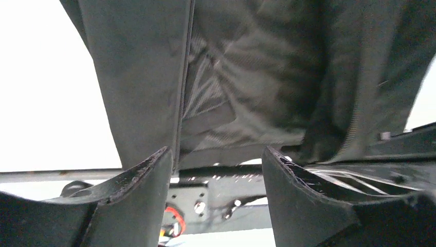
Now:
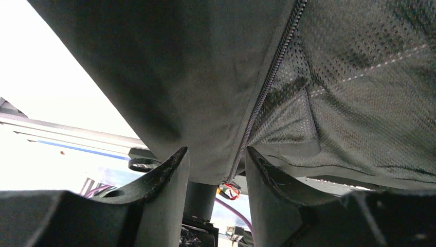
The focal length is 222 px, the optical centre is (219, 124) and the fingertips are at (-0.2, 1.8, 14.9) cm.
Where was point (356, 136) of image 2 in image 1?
[251, 98]
